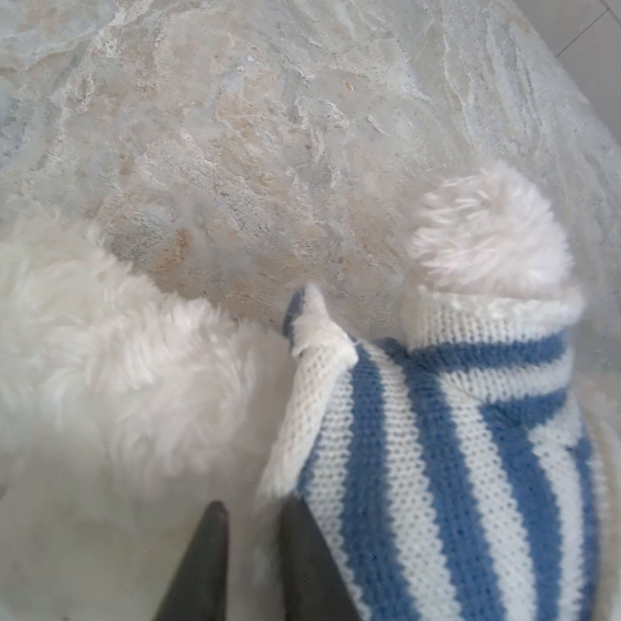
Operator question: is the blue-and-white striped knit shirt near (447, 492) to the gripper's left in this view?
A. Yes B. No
B

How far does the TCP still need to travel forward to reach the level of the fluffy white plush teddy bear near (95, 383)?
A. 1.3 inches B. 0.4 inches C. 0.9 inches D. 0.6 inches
A

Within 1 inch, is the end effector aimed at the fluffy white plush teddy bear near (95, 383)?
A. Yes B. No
B

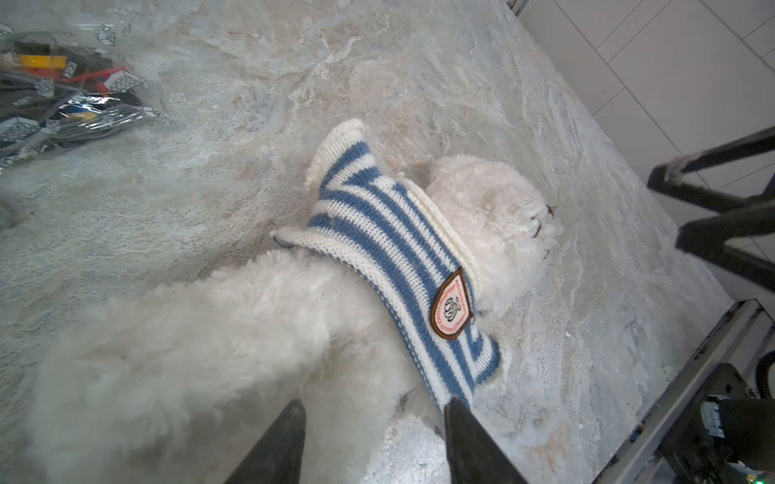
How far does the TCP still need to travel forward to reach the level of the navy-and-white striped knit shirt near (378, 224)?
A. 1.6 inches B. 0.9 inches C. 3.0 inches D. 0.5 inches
C

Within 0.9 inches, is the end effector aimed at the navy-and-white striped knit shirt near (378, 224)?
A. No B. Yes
A

